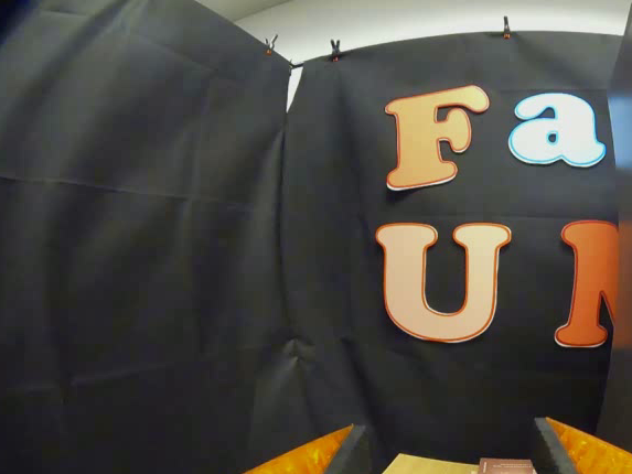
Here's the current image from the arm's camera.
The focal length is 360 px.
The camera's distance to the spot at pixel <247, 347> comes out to eighty-one centimetres.
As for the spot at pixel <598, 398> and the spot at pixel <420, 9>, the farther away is the spot at pixel <420, 9>.
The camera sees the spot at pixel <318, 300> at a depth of ninety-one centimetres.
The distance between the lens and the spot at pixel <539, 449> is ten centimetres.
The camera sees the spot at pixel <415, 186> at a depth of eighty-one centimetres.
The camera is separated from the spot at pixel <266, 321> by eighty-six centimetres.
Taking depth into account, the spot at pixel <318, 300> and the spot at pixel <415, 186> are forty-one centimetres apart.
